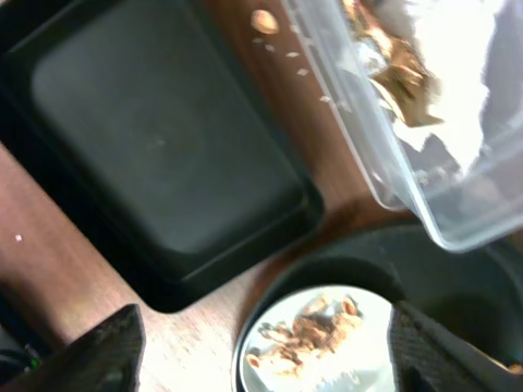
To reach the black tray at (101, 82), the hand has to go left.
Counting only the direction the gripper points, the black tray at (101, 82) is ahead of the jaw tips by 23.7 cm.
